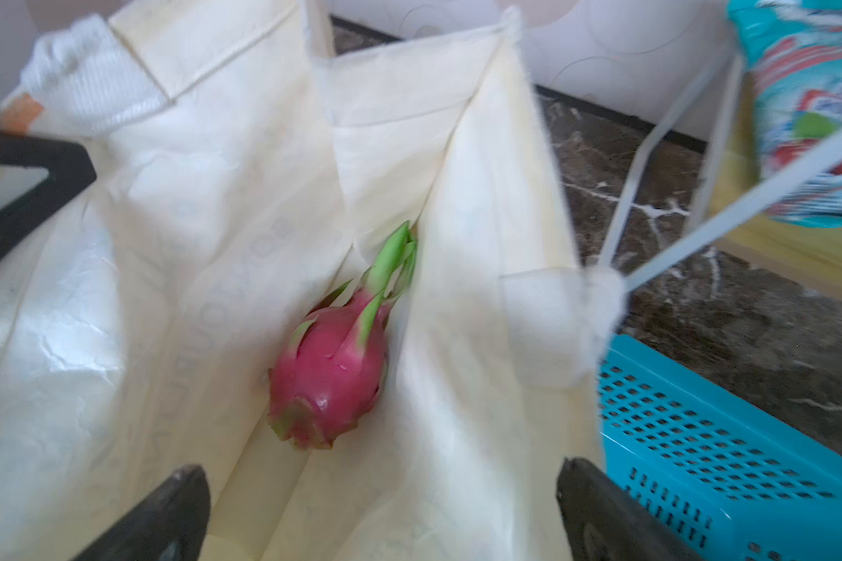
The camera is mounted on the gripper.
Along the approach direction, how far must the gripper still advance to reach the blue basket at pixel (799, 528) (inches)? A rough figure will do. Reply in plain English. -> Measured along the approach axis, the fingertips are short of the blue basket at pixel (799, 528) by 4 in.
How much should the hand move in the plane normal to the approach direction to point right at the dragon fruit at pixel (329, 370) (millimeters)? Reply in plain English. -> The sideways and vertical offset from the gripper's axis to the dragon fruit at pixel (329, 370) is 38 mm to the left and 92 mm down.
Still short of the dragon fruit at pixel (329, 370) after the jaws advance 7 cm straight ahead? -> Yes
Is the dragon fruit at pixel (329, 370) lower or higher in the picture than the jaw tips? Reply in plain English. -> In the picture, the dragon fruit at pixel (329, 370) appears higher than the jaw tips.
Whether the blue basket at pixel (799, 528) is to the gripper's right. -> Yes
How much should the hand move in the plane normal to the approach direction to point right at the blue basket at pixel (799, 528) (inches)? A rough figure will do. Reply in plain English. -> To center the blue basket at pixel (799, 528) on the tool axis, the gripper moves 12 in to the right and 7 in down.
